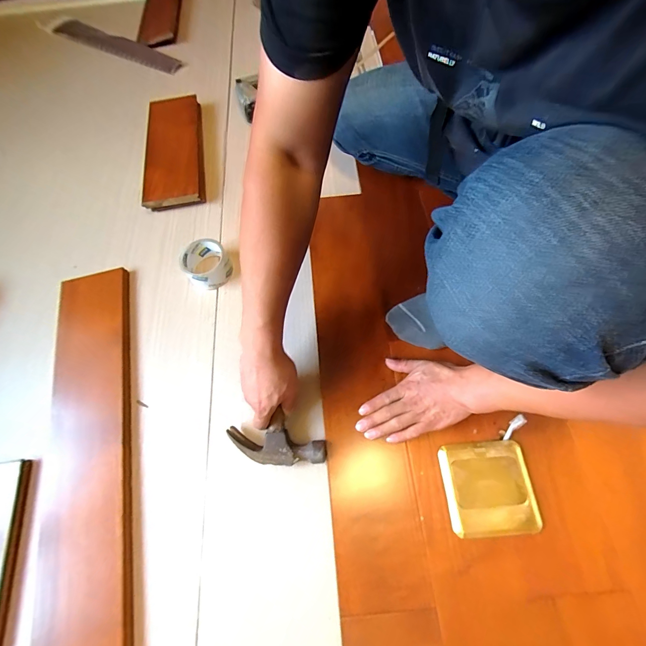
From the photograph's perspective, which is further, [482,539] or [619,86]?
[482,539]

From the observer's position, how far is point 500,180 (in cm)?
15.0

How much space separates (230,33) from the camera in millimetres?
1140

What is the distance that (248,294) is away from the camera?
42.2 cm

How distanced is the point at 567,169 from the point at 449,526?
1.561ft

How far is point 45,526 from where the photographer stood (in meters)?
0.49

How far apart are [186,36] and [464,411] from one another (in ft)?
4.86

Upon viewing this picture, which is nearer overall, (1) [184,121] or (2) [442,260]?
(2) [442,260]

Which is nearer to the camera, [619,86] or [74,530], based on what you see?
[619,86]

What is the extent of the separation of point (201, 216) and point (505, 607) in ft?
2.83

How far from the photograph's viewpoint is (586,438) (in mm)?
492

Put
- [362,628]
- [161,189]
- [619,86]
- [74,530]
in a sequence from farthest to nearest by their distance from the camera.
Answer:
[161,189]
[74,530]
[362,628]
[619,86]

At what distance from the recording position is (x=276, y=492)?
51.2 centimetres

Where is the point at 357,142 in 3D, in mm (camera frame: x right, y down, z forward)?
(70, -367, 658)

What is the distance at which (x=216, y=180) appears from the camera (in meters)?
0.80

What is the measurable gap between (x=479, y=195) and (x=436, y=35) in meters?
0.15

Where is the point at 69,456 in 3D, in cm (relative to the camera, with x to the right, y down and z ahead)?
(-41.3, 21.8, 52.6)

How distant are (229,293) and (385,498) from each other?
45.2 cm

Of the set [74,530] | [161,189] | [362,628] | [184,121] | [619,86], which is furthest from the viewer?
[184,121]

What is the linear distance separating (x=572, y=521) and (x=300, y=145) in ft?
2.00

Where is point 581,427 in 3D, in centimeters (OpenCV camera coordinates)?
(39.8, 16.1, 49.7)

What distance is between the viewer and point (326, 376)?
0.55 meters

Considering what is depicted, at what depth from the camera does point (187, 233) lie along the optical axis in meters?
0.73
